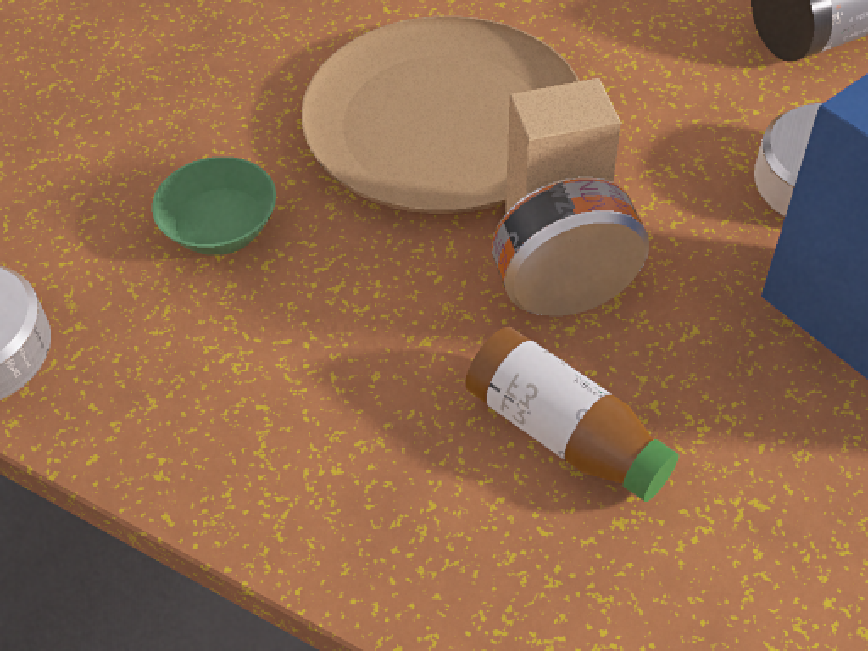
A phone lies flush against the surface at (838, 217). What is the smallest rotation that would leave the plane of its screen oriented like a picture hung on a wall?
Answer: 0 deg
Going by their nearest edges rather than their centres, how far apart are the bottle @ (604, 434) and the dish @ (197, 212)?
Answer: 169 millimeters
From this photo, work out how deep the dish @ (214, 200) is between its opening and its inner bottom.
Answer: 18 millimeters
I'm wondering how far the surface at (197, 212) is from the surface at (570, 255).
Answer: 248 millimeters
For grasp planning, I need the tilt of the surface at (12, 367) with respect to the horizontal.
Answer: 89 deg
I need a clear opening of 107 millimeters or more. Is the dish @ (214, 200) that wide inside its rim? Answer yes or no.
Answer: no
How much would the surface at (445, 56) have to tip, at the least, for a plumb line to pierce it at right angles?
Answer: 4 deg
